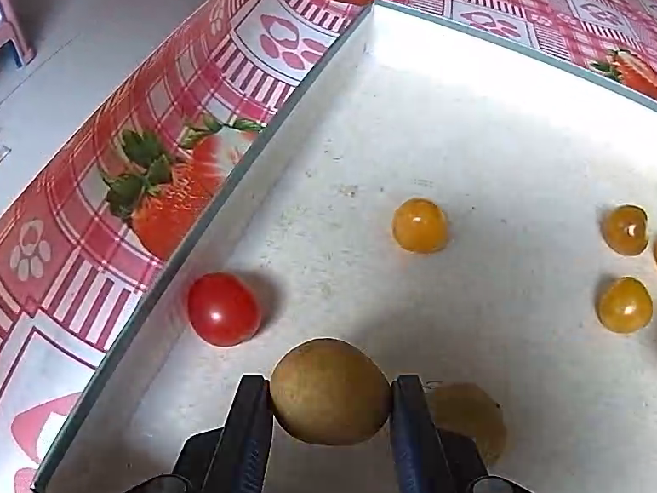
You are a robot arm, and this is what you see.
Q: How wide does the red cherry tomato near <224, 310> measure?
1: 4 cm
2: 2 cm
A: 2
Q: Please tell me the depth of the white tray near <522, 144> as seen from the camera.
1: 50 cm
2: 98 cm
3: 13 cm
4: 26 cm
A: 4
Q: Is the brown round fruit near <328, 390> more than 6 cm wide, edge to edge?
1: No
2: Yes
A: 1
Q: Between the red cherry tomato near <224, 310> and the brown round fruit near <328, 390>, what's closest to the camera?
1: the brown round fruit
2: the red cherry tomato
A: 1
